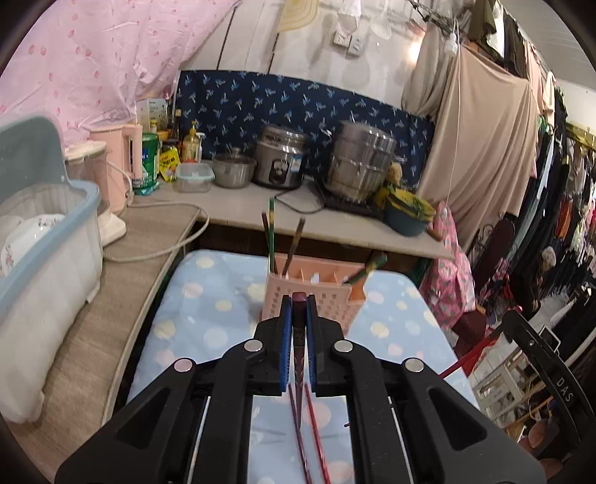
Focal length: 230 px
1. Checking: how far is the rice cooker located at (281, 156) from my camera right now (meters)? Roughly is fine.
about 0.89 meters
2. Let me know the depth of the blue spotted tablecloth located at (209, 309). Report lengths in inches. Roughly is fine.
about 17 inches
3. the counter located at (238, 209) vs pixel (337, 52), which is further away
pixel (337, 52)
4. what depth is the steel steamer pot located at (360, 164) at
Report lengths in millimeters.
about 837 millimeters
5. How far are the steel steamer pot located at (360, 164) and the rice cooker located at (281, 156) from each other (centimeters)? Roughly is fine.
about 32 centimeters
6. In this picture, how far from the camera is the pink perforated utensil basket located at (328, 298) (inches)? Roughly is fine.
about 15 inches
